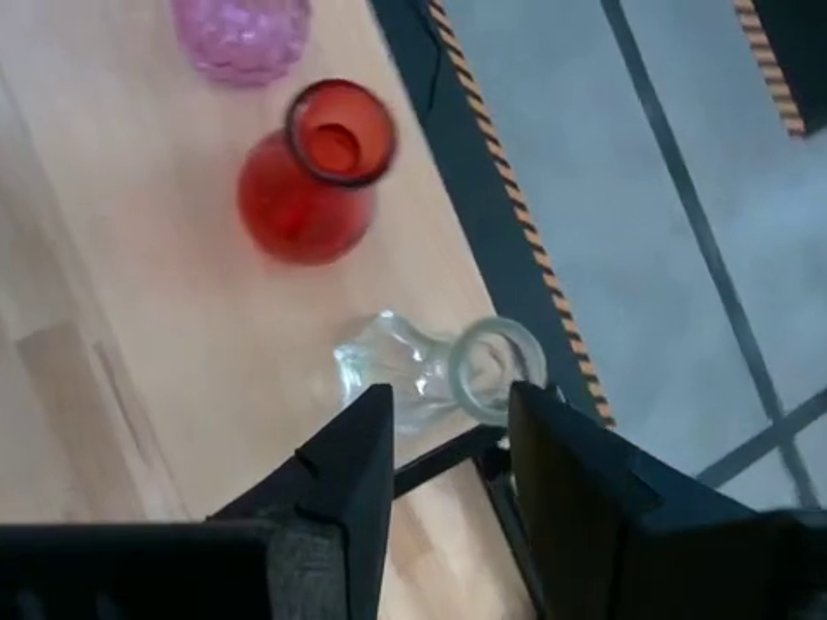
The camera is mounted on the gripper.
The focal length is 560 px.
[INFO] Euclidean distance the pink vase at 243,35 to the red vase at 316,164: 104 mm.
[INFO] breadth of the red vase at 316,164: 59 mm.
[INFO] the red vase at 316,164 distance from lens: 205 mm.
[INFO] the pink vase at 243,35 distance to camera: 262 mm.
